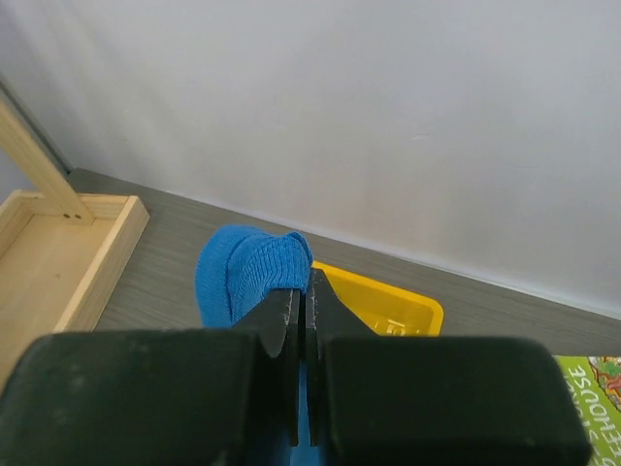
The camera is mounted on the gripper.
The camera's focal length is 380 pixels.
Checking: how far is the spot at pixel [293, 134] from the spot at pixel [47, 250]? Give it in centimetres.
46.8 cm
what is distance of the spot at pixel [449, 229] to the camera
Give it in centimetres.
50.8 cm
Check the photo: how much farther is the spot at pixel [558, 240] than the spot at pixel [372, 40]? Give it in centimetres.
9.6 cm
